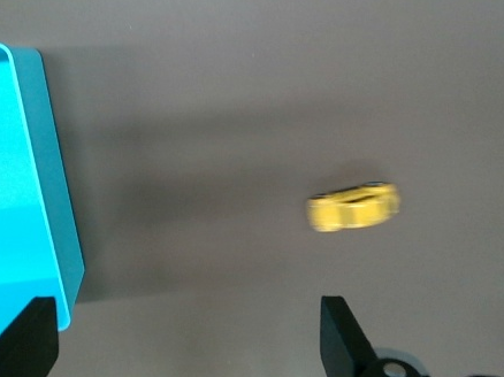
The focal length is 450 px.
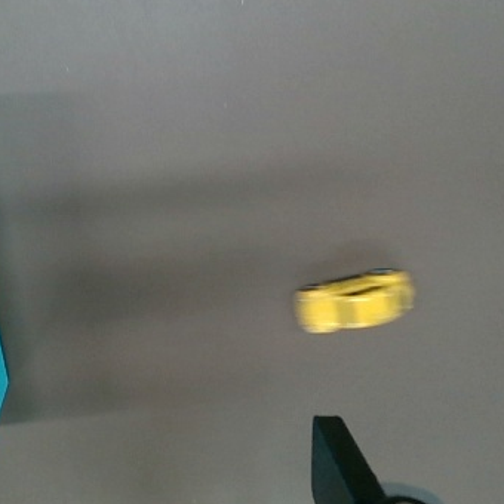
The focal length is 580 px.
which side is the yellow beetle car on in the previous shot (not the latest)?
right
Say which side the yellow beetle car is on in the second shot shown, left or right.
right
